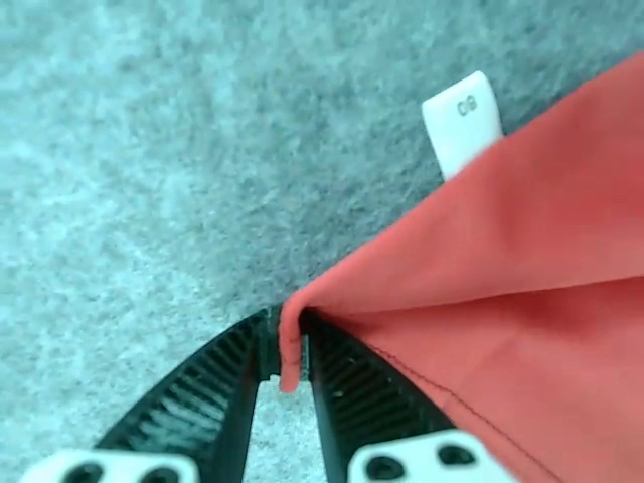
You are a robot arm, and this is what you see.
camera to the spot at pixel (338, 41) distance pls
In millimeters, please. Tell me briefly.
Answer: Somewhere near 89 mm.
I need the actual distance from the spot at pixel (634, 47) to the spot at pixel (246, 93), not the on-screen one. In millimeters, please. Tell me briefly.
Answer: approx 79 mm
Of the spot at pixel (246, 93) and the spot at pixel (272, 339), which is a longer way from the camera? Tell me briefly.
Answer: The spot at pixel (272, 339) is deeper.
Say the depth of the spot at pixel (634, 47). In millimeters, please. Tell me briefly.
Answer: About 92 mm.
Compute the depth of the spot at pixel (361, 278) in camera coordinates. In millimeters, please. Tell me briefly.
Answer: Maybe 109 mm.
